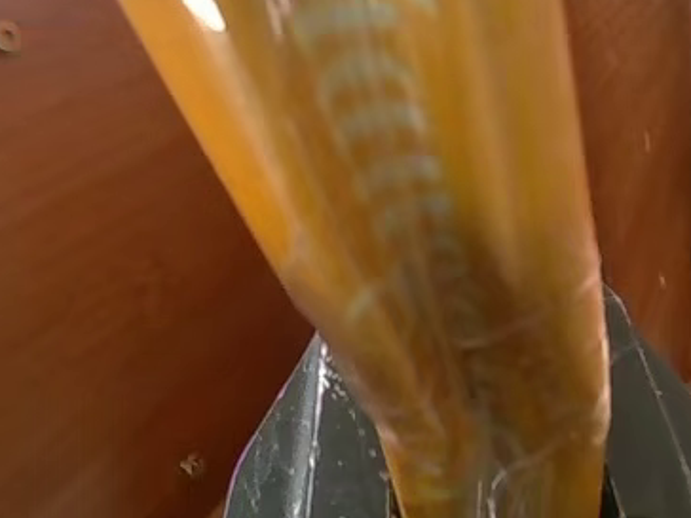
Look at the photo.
depth from camera for the yellow-orange book at pixel x=388, y=169
[1] 5.8 centimeters
[2] 3.6 centimeters
[3] 9.4 centimeters
Answer: [1]
depth from camera for the spot at pixel x=287, y=433
[1] 7.1 centimeters
[2] 13.7 centimeters
Answer: [1]
depth from camera for the spot at pixel x=295, y=462
[1] 6.8 centimeters
[2] 14.3 centimeters
[3] 30.0 centimeters
[4] 3.3 centimeters
Answer: [1]
depth from camera for the spot at pixel x=340, y=403
[1] 7.3 centimeters
[2] 14.0 centimeters
Answer: [1]
depth from camera for the spot at pixel x=646, y=370
[1] 5.0 centimeters
[2] 2.2 centimeters
[3] 3.3 centimeters
[4] 7.4 centimeters
Answer: [4]
depth from camera for the spot at pixel x=274, y=515
[1] 6.4 centimeters
[2] 3.6 centimeters
Answer: [1]
The spot at pixel x=502, y=4 — depth?
[1] 2.1 centimeters
[2] 3.4 centimeters
[3] 5.3 centimeters
Answer: [3]
